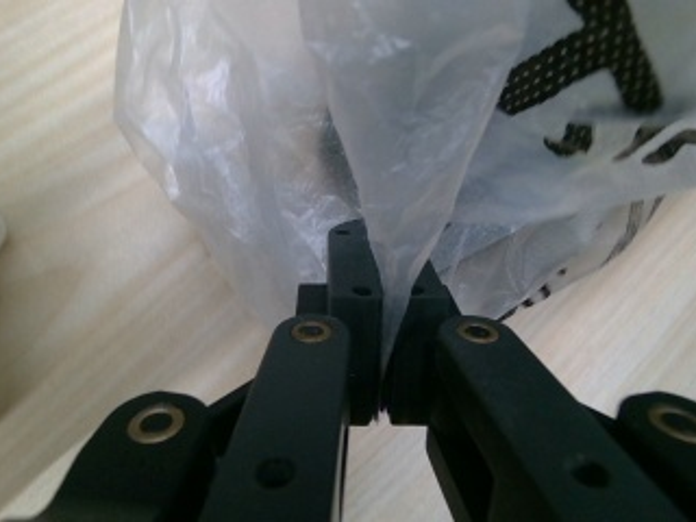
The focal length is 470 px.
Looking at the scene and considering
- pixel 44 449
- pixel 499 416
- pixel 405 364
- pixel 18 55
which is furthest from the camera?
pixel 18 55

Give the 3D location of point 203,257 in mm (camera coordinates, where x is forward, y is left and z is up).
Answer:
(136, 42, 1)

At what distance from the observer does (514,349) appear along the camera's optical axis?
0.236 ft

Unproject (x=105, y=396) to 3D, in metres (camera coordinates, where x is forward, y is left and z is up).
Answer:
(0.122, 0.064, -0.036)

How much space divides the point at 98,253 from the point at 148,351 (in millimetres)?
32

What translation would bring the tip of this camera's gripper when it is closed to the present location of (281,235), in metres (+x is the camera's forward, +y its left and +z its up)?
(0.002, 0.023, 0.014)

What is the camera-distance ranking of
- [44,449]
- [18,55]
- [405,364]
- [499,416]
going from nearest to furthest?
[499,416] → [405,364] → [44,449] → [18,55]

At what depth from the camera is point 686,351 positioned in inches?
6.03

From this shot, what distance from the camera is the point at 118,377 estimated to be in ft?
0.405

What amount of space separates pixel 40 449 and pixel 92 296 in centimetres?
4.0

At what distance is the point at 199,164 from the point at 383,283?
0.192 ft

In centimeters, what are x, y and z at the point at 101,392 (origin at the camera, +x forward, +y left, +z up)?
(12.2, 6.5, -3.5)

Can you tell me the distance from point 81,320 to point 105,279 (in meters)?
0.013

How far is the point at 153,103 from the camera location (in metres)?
0.121

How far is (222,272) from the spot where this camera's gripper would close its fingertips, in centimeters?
4.2

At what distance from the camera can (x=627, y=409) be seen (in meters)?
0.062

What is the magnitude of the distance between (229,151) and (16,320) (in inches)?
2.90

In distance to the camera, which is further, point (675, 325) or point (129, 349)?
point (675, 325)

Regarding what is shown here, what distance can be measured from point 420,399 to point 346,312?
20 millimetres

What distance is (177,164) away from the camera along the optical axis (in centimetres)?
11.6

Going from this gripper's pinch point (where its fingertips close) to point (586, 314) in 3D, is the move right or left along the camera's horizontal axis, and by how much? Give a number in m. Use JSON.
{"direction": "right", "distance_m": 0.069}

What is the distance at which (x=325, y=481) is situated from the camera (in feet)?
0.160

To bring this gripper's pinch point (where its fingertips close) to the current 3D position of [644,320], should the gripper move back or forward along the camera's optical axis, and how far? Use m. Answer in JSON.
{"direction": "forward", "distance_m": 0.040}

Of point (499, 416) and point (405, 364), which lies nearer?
point (499, 416)

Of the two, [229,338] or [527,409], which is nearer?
[527,409]

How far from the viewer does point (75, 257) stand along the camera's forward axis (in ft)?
0.428

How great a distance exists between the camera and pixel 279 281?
0.116 metres
